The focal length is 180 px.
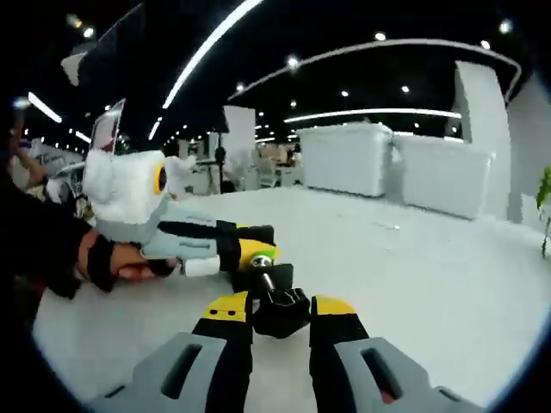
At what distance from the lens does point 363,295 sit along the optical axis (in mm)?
147

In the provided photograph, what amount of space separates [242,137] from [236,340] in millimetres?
5208

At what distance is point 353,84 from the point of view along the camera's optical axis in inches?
129.87

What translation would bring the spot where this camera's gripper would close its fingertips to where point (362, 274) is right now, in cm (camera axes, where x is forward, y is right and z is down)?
(5.6, 8.0, 2.1)

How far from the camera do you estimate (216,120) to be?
175.8 centimetres

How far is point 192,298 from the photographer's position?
13.4cm

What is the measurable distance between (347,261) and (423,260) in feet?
0.40

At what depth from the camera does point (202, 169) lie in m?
1.84

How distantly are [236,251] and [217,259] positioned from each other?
0.062ft

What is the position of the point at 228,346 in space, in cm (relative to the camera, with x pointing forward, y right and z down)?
(5.3, -2.1, 5.4)

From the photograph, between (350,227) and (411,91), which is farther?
(411,91)

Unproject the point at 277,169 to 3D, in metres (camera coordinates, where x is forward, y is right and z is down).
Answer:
(3.373, -0.102, -0.701)

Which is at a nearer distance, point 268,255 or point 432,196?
point 268,255

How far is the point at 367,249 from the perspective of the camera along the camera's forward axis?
24.5cm

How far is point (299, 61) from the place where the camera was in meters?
2.44

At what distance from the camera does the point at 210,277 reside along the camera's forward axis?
0.17m

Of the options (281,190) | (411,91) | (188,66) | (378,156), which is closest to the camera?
(378,156)

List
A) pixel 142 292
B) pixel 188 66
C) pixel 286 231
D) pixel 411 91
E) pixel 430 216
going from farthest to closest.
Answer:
pixel 411 91 → pixel 188 66 → pixel 430 216 → pixel 286 231 → pixel 142 292

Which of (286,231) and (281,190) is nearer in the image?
(286,231)

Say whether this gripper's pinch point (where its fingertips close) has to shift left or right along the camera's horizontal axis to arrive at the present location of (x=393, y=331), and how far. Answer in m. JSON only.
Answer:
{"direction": "right", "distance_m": 0.076}

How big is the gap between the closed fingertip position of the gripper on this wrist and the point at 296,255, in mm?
103

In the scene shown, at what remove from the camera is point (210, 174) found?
189.9 centimetres

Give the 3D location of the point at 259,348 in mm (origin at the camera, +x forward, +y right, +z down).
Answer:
(93, -16, 94)

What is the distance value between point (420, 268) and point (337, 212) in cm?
27.9

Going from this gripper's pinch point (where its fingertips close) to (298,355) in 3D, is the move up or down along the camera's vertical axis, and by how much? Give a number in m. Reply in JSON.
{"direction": "down", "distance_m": 0.041}

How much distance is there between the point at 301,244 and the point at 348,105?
205.19 inches

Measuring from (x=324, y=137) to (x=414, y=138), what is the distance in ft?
1.22
